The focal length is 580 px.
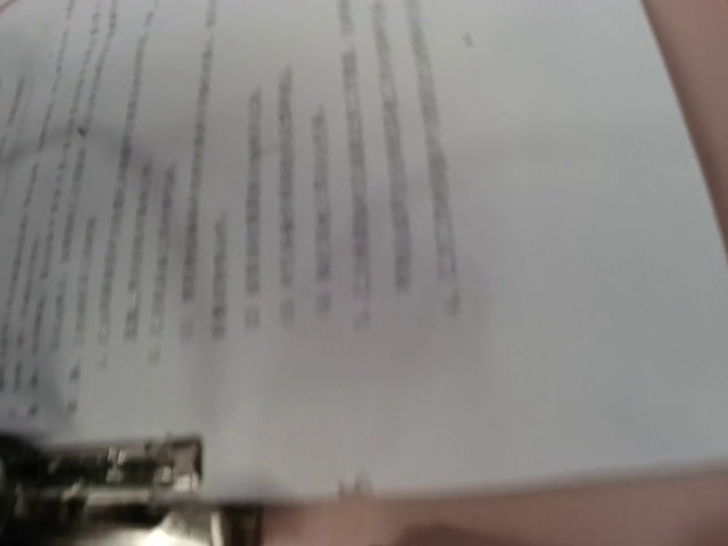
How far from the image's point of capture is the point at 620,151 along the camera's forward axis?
0.099 m

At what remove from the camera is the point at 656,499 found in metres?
0.077

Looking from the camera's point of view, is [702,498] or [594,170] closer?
[702,498]

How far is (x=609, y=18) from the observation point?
10.7 centimetres

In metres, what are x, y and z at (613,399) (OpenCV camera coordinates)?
(0.040, 0.020, 0.086)

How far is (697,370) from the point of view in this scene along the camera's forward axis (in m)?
0.080

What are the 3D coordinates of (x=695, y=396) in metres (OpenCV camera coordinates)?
(0.051, 0.018, 0.079)

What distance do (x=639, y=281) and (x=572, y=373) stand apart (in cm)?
1.9

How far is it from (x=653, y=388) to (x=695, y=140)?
0.147ft

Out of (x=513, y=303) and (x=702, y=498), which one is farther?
(x=513, y=303)

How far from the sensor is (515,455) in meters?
0.091

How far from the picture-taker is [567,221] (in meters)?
0.100

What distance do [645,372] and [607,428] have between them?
1.0 cm

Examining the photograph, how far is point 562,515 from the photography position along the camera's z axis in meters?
0.083

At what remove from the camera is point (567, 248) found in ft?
0.322

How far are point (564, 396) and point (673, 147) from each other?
0.158ft
